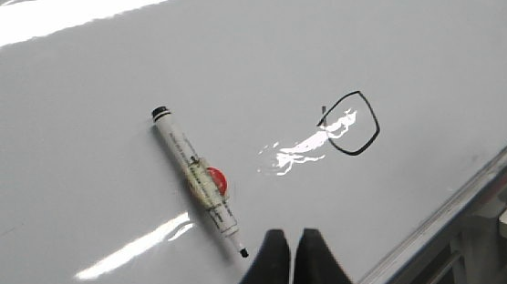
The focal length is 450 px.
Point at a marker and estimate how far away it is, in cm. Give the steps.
Pixel: (205, 188)
Endpoints: (153, 110), (238, 227)
Size in the image = sqrt((238 - 153)**2 + (227 - 110)**2) = 145 px
True size ~ 11.5 cm
Depth = focal length * true size / size in the image = 450 * 11.5 / 145 = 35.7 cm
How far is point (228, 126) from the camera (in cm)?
39.6
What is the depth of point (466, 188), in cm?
51.2
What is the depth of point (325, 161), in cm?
43.4
